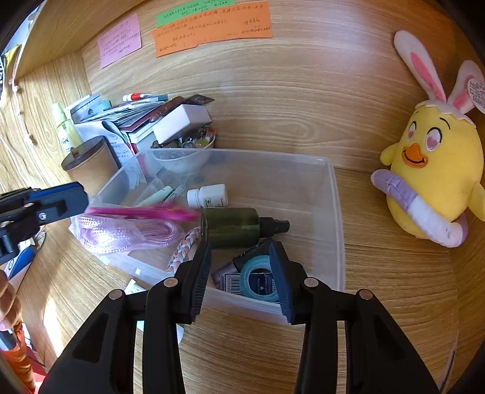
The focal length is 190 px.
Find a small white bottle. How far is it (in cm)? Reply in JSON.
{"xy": [212, 196], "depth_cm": 22.8}
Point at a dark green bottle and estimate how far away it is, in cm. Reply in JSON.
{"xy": [226, 227], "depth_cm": 16.9}
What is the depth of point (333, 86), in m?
0.207
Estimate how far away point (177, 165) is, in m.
0.263
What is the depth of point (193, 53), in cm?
23.0
